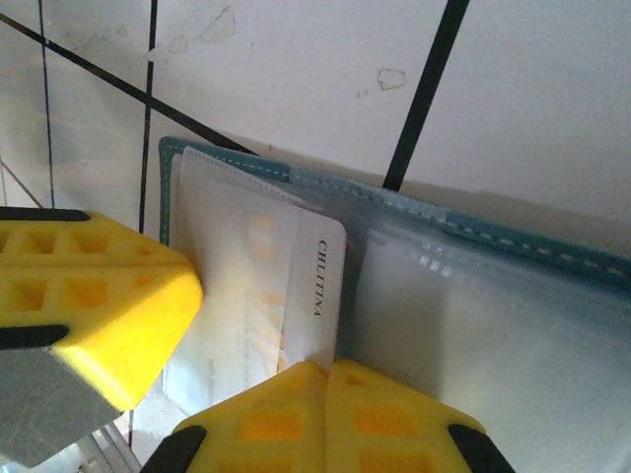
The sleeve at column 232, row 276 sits 11.1 centimeters from the camera.
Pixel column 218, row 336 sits 12.1 centimeters from the camera.
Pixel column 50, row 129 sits 20.3 centimeters from the camera.
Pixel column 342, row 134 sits 8.7 centimeters from the camera.
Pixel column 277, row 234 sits 9.6 centimeters from the camera.
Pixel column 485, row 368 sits 7.3 centimeters from the camera.
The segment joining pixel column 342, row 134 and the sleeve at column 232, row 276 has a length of 5.1 centimeters.
